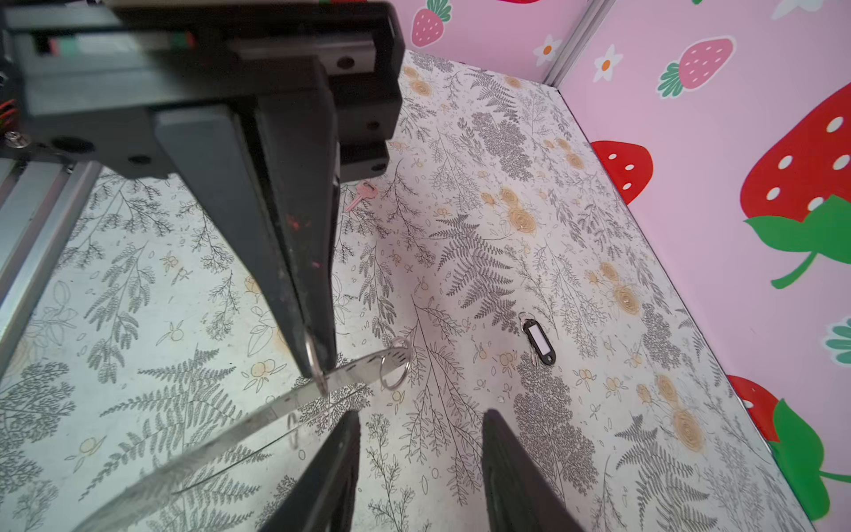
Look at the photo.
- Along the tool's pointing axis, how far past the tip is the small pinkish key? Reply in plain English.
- Approx. 0.298 m.
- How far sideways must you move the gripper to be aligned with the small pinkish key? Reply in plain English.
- Estimate: 0.060 m left.
